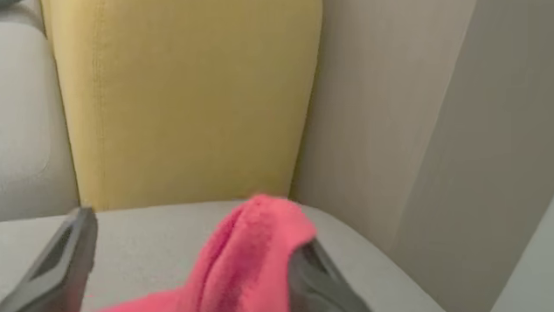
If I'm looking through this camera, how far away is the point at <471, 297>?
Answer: Maybe 64.8 centimeters.
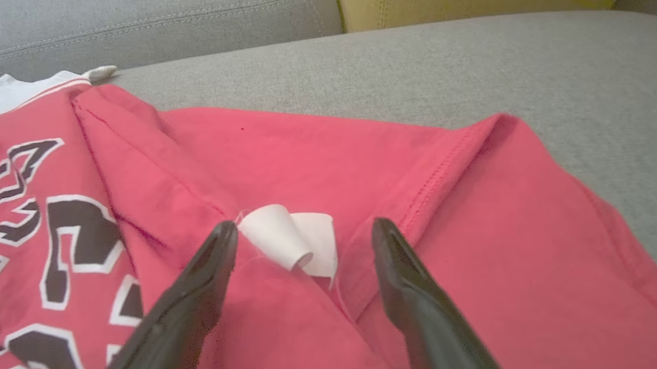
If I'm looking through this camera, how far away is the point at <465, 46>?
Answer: Maybe 24.2 centimeters.
